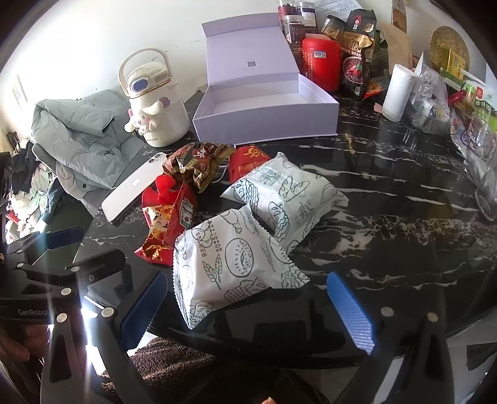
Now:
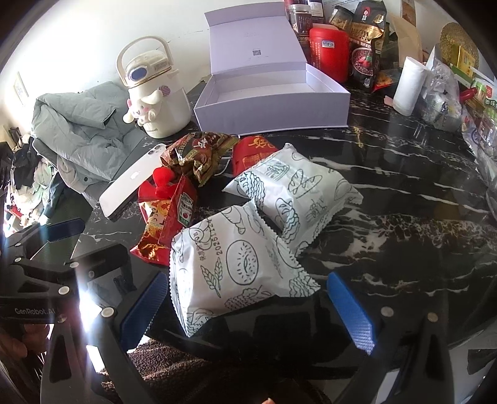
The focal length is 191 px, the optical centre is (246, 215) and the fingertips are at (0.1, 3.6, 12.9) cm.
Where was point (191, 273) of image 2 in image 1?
[193, 268]
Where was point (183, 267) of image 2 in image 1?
[186, 264]
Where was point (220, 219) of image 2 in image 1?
[219, 221]
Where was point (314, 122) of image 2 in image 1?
[305, 131]
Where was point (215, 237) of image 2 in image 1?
[215, 236]
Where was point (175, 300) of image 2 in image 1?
[178, 295]
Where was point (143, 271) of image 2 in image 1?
[144, 273]
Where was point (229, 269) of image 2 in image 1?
[228, 264]
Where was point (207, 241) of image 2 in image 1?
[208, 240]
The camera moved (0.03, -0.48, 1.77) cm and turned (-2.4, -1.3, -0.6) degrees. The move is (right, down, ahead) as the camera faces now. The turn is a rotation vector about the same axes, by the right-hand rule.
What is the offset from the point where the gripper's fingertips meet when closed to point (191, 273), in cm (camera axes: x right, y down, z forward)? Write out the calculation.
In image 1: (193, 268)
Lens distortion: small
Corrected for the turn = (193, 268) rotated by (2.4, 1.3, 0.6) degrees = (198, 259)
Disparity in y = 259 − 273 = -14 px
Pixels from centre = 259 − 215 = 44 px
Depth = (focal length × move down − pixels from centre × move ahead) / disparity = (191 × (-0.48) − 44 × 1.77) / (-14) = (-91.68 − 77.88) / (-14) = -169.56 / (-14) = 12.1 cm
Right of the camera ≈ -3.7 cm
Down from the camera ≈ 4.0 cm
Offset = (right, down, depth) − fingertips = (-3.7, 4.0, 12.1) − (0.1, 3.6, 12.9) = (-3.8, 0.4, -0.8) cm
Would closing now pinch that exact spot? maybe
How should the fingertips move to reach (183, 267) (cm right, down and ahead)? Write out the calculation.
In image 1: (186, 264)
Lens distortion: small
Corrected for the turn = (186, 264) rotated by (2.4, 1.3, 0.6) degrees = (191, 255)
Disparity in y = 255 − 267 = -12 px
Pixels from centre = 255 − 215 = 40 px
Depth = (focal length × move down − pixels from centre × move ahead) / disparity = (191 × (-0.48) − 40 × 1.77) / (-12) = (-91.68 − 70.8) / (-12) = -162.48 / (-12) = 13.5 cm
Right of the camera ≈ -4.8 cm
Down from the camera ≈ 4.0 cm
Offset = (right, down, depth) − fingertips = (-4.8, 4.0, 13.5) − (0.1, 3.6, 12.9) = (-4.9, 0.4, 0.6) cm
Would closing now pinch that exact spot? maybe
